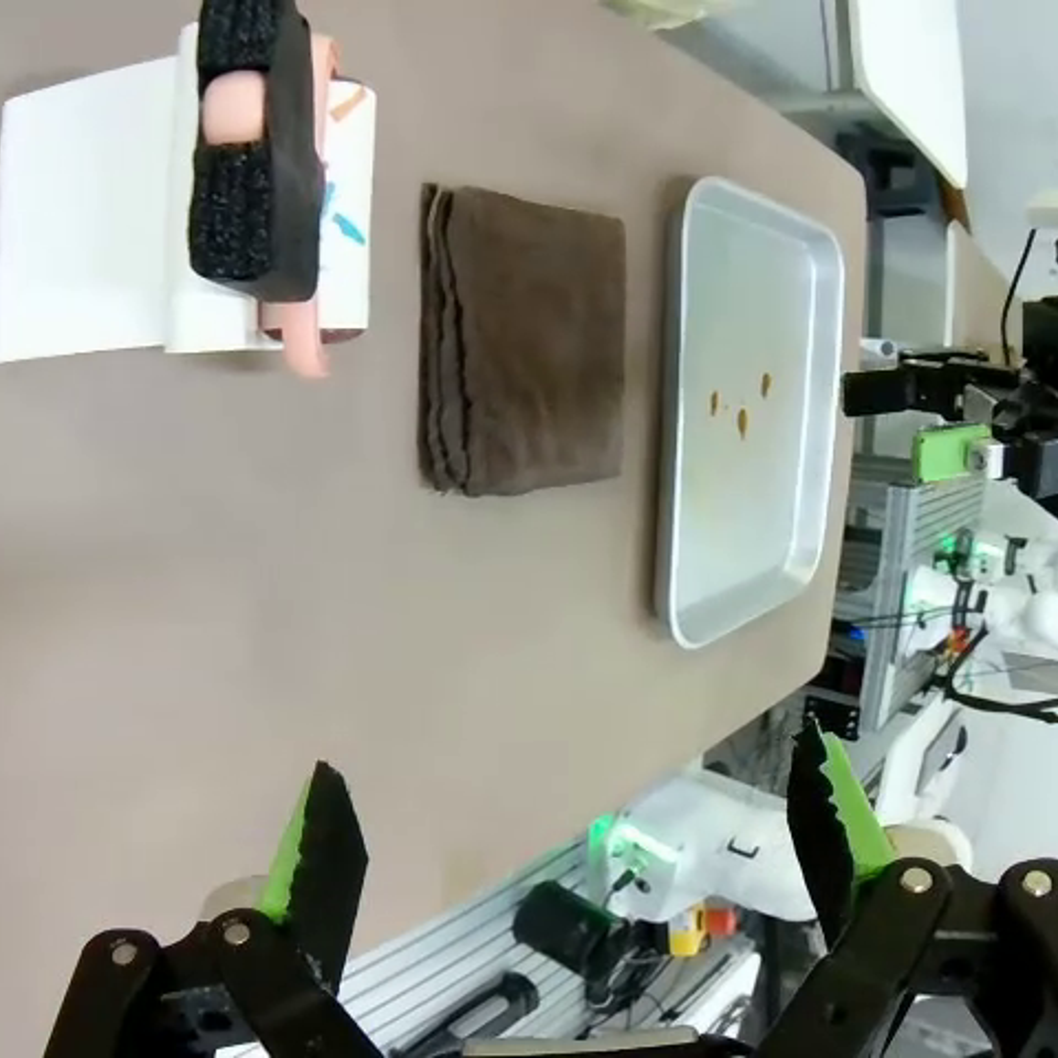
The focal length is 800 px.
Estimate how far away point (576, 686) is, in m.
0.550
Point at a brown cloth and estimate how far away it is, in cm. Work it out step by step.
Pixel: (521, 276)
Endpoints: (520, 493), (525, 202)
Size in pixels = sqrt((525 - 520)^2 + (493 - 202)^2) = 291 px
Real size ≈ 16.8 cm
Distance from the camera = focal length * real size / size in pixels = 800 * 16.8 / 291 = 46.2 cm
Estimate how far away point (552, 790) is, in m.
0.554
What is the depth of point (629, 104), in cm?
47.9
